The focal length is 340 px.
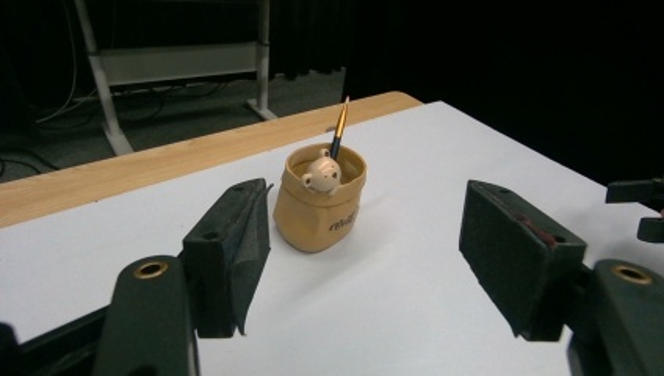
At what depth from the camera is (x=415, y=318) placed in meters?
0.291

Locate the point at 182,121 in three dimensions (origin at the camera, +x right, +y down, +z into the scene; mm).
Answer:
(-769, -343, 1734)

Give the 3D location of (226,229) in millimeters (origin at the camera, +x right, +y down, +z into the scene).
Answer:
(-22, 9, 72)

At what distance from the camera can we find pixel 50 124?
62.31 inches

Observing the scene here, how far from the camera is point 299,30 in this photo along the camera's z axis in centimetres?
219.9

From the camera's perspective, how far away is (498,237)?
0.083 meters

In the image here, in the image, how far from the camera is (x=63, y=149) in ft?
4.760

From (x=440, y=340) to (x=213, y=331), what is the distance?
25.2 cm

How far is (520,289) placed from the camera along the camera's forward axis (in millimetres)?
76

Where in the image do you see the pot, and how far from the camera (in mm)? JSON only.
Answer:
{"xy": [317, 201], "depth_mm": 288}

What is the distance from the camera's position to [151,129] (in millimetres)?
1634

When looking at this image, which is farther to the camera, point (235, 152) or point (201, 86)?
point (201, 86)

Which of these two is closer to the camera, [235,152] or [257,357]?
[257,357]

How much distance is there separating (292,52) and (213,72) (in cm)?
74.8

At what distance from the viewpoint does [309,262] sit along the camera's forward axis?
32.0 cm

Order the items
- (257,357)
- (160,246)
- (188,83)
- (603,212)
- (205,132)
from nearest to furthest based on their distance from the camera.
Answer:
(257,357), (160,246), (603,212), (205,132), (188,83)

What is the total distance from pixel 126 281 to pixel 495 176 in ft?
1.657
